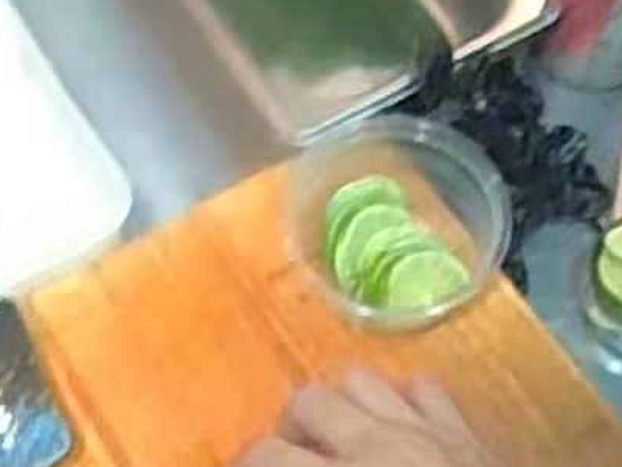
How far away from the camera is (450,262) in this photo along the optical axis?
571 mm

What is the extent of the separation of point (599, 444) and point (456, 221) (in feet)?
0.423

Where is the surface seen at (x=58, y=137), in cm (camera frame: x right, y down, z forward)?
(-13.2, -5.0, 62.1)

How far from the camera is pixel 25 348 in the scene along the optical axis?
55.4 centimetres

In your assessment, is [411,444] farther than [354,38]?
No

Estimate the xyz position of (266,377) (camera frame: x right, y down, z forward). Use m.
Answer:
(-0.021, 0.069, 0.568)

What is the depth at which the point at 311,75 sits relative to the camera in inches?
27.08

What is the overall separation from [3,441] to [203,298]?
11.9 cm

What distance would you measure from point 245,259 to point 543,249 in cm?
16.4

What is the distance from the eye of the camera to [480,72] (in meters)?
0.636

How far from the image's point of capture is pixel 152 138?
70.1 centimetres

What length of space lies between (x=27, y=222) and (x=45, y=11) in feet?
0.642

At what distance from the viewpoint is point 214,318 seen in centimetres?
58.5

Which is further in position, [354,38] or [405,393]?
[354,38]

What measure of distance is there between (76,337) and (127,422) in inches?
1.97

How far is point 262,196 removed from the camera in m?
0.614

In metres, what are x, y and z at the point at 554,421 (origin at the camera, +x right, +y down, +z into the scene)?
(0.113, 0.087, 0.559)

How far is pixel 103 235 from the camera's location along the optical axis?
60.0cm

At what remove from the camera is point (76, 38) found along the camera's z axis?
736 millimetres

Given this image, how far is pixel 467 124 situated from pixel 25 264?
22.9cm
